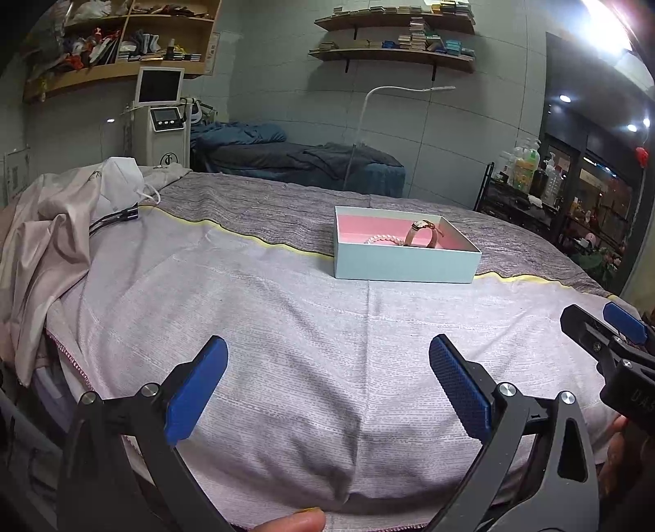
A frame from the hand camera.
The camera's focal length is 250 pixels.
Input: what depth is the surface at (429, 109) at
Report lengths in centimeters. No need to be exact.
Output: 129 centimeters
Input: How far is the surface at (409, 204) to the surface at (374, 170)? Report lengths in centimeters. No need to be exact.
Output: 56 centimeters
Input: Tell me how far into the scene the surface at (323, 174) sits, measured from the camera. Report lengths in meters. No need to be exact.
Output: 1.10 meters
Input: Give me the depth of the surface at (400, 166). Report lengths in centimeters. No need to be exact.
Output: 134 centimeters
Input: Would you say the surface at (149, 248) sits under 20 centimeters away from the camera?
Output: no
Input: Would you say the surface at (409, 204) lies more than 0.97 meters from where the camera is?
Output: no
